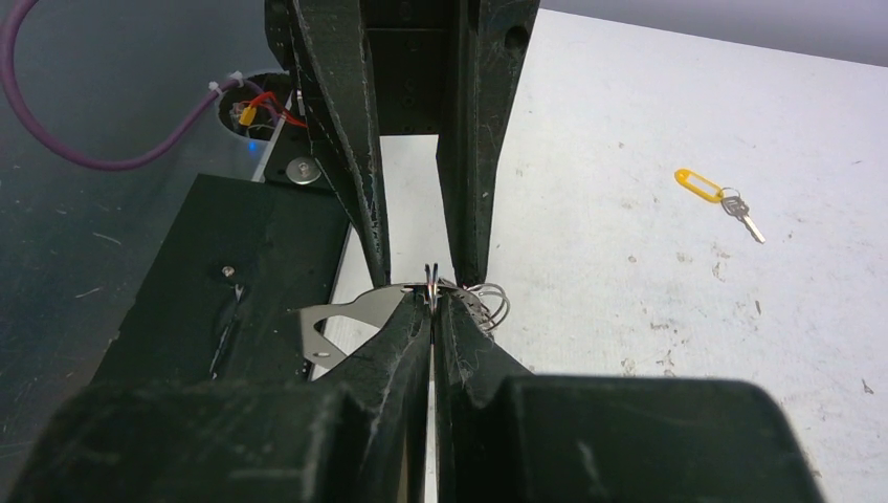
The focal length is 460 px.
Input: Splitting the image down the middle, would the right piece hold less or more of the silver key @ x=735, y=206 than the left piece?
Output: More
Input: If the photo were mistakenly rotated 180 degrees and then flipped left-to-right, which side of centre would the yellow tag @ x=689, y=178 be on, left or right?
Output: Right
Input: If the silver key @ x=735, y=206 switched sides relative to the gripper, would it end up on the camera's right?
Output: No
